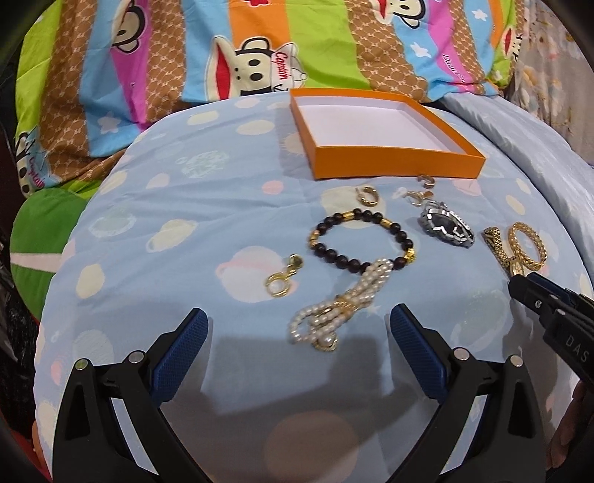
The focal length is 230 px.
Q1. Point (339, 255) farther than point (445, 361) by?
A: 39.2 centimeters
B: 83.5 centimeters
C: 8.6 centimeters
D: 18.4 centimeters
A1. C

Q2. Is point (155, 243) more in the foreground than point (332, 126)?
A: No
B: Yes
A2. B

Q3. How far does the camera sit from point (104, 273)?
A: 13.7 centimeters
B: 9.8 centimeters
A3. A

